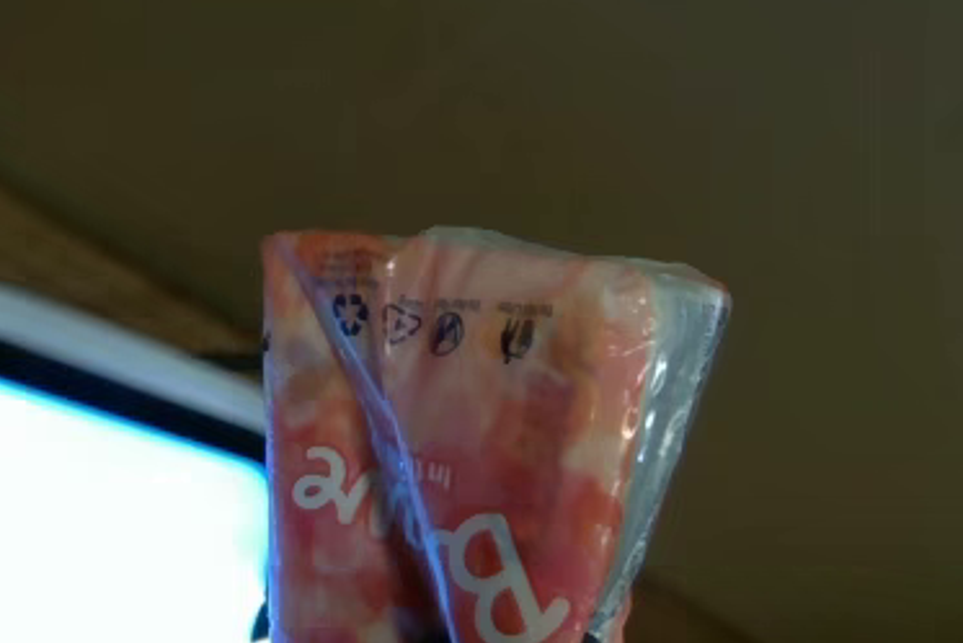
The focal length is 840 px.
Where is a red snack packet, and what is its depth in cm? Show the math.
Position in the image: (489, 360)
Edges: (272, 530), (649, 530)
Span in the image = 649 − 272 = 377 px
True span ≈ 4.1 cm
Distance = focal length × true span / span in the image = 840 × 4.1 / 377 = 9.1 cm
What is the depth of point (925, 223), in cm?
21.8
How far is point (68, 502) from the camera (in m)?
0.126
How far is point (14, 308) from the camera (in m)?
0.122
